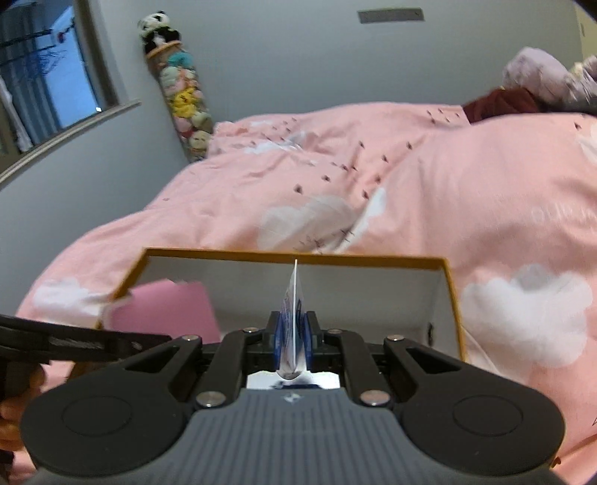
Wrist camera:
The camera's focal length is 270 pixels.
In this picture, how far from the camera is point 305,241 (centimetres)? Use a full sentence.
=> The camera is separated from point 305,241 by 38.5cm.
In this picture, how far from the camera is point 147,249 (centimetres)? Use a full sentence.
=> The camera is separated from point 147,249 by 27.1cm.
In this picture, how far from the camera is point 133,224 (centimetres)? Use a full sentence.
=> The camera is separated from point 133,224 by 37.2cm.
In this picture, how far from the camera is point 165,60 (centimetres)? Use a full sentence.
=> The camera is separated from point 165,60 by 141.2cm.
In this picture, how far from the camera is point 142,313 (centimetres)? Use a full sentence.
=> The camera is separated from point 142,313 by 20.0cm.
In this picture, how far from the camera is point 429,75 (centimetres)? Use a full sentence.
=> The camera is separated from point 429,75 by 138.4cm.
